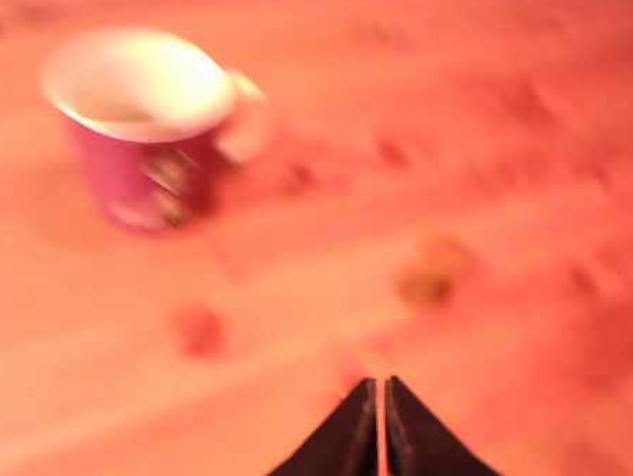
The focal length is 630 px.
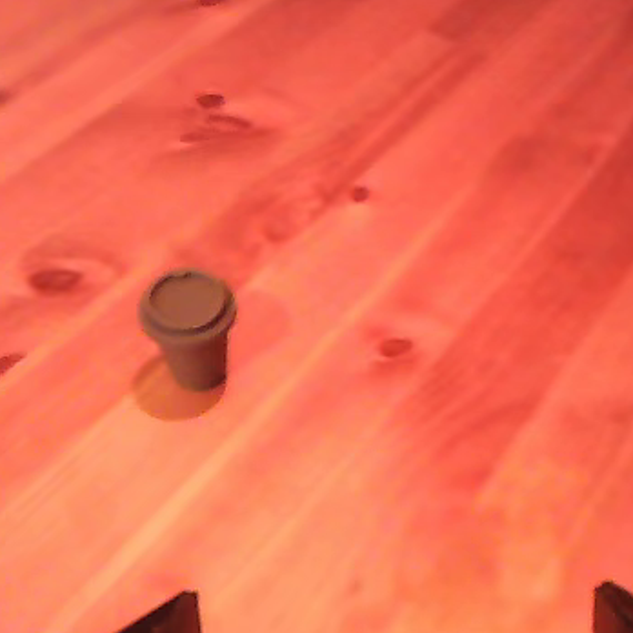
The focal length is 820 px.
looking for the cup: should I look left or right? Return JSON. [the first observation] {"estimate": "left"}
